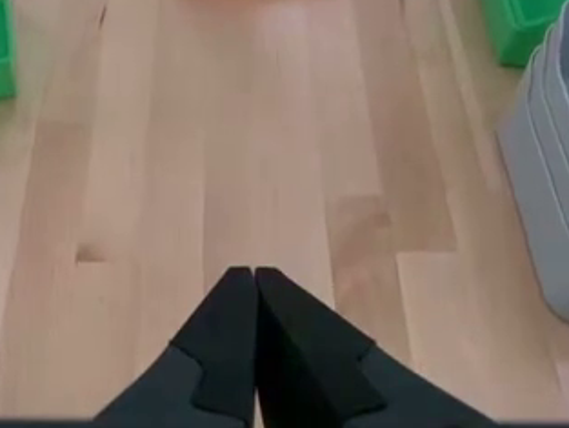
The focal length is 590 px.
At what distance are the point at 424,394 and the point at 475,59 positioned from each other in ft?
1.808

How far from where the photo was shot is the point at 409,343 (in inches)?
16.82

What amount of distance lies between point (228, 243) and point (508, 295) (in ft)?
0.671

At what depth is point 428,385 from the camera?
68 mm

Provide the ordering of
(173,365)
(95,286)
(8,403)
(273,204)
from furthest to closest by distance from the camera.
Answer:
(273,204) > (95,286) > (8,403) > (173,365)

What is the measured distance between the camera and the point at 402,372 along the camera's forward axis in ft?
0.231

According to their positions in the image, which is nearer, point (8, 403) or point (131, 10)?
point (8, 403)

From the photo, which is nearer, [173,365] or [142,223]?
[173,365]

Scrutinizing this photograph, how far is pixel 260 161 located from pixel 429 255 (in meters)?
0.148

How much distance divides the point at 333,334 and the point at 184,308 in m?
0.350

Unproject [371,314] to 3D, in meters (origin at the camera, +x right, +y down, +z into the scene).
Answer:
(0.059, 0.070, 0.434)

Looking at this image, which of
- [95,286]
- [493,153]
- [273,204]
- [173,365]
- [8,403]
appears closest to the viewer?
[173,365]

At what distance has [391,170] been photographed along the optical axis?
496 mm

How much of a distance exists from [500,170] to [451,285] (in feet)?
0.384

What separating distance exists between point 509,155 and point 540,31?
0.117 meters

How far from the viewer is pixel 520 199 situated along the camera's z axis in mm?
486

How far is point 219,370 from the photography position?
0.066m

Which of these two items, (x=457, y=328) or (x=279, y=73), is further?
(x=279, y=73)

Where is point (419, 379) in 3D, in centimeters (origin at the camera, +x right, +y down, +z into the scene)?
(1.4, 1.8, 6.9)

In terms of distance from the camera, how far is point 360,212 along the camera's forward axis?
1.553ft

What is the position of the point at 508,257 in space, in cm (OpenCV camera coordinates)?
(16.3, 3.2, 47.1)

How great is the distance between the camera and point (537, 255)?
0.464 m

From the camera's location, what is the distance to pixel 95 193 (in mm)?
449
